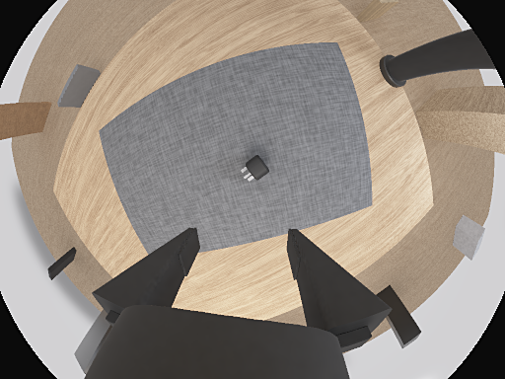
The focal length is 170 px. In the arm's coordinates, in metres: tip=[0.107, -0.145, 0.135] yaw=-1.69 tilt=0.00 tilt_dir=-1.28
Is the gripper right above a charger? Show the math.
Charger: pixel (255, 168)
Where the gripper would land: (250, 174)
Error right in the picture ≈ 0.010 m
Error up in the picture ≈ 0.012 m
Picture right, in the arm's axes = (cos(yaw), sin(yaw)) = (cos(-1.69), sin(-1.69)) = (-0.119, -0.993)
Picture up, in the arm's axes = (-sin(yaw), cos(yaw)) = (0.993, -0.119)
Move = error right × picture right + error up × picture up = 0.010 × (-0.119, -0.993) + 0.012 × (0.993, -0.119) = (0.011, -0.011) m
Target = tip + move = (0.107, -0.145) + (0.011, -0.011) = (0.118, -0.156) m
Length of the move = √(0.011² + (-0.011)²) = 0.016 m
Lined up (within 0.02 m)? 0.016 < 0.02, so yes
